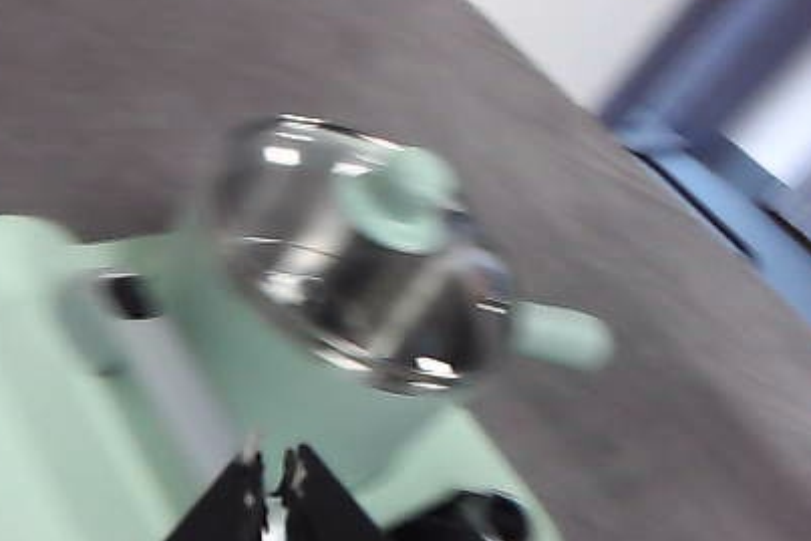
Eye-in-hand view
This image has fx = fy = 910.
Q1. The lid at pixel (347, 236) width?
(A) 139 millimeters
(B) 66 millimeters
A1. A

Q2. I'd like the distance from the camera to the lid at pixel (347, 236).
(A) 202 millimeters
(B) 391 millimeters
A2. B

